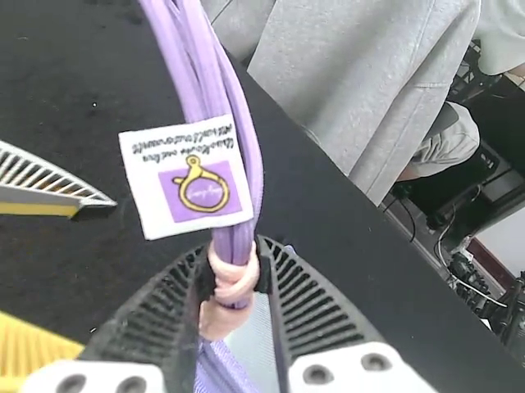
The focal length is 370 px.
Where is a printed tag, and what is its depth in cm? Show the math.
Location: (184, 168)
Edge pixels: (130, 187), (243, 166)
Size in the image = sqrt((243 - 130)^2 + (187 - 166)^2) = 115 px
Physical size ≈ 3.1 cm
Distance from the camera = focal length * physical size / size in the image = 370 * 3.1 / 115 = 10.0 cm
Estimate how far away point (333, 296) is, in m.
0.100
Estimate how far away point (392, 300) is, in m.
0.413
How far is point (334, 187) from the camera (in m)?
0.472
